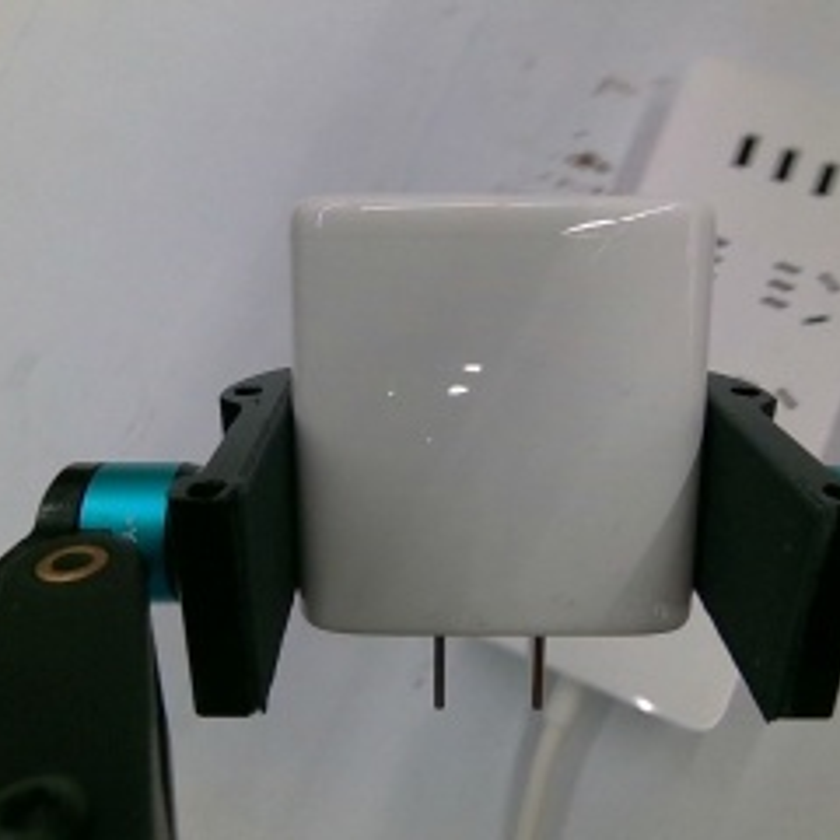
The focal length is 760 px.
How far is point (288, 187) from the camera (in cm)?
30.2
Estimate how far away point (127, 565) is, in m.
0.071
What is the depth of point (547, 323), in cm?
8.8
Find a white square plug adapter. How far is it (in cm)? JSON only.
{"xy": [505, 313], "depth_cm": 8.8}
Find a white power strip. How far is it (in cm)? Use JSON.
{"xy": [803, 166], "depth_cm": 25.9}
